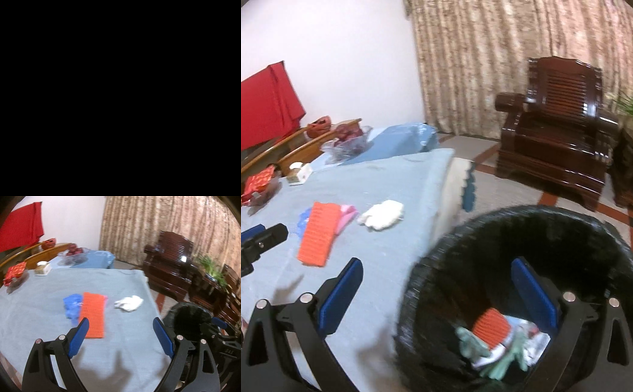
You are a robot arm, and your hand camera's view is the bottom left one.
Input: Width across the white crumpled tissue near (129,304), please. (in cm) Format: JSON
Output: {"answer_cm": 5.1}
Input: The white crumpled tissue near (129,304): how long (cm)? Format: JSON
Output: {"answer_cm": 10.0}
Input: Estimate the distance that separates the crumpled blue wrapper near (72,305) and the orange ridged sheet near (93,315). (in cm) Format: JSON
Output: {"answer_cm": 7.1}
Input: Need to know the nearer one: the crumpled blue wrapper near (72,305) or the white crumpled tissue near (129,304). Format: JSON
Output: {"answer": "crumpled blue wrapper"}
